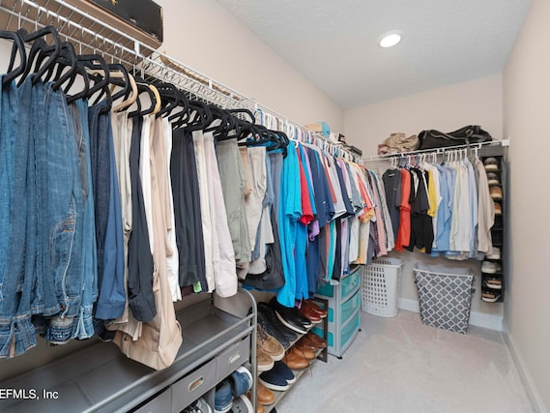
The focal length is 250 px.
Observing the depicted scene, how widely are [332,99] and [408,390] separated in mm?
2931

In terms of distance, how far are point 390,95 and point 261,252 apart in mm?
2883

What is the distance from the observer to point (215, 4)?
157cm

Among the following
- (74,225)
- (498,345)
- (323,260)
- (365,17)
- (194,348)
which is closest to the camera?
(74,225)

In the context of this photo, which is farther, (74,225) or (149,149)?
(149,149)

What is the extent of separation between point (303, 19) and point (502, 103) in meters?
2.23

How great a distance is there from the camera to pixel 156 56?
98cm

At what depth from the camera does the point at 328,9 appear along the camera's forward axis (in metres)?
1.67

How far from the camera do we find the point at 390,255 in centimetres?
318

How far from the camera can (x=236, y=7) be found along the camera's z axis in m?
1.63

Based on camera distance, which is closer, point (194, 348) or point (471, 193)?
point (194, 348)

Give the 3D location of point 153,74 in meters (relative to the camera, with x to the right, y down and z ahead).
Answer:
(-0.54, -0.57, 1.05)

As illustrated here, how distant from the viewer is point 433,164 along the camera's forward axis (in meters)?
2.64

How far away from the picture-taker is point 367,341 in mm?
2287

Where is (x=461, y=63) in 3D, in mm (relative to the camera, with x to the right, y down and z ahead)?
(1706, -1318, 2387)

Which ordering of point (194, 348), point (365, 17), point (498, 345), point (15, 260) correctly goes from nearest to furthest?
point (15, 260)
point (194, 348)
point (365, 17)
point (498, 345)

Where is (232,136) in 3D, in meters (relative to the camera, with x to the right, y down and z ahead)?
(-0.18, -0.29, 1.01)

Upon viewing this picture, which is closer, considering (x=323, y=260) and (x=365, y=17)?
(x=323, y=260)

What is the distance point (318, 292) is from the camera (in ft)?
6.71

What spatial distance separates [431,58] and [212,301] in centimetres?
270

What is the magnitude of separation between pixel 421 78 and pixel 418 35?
83 centimetres

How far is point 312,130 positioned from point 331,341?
1725mm

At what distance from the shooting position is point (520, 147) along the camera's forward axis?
1986 mm
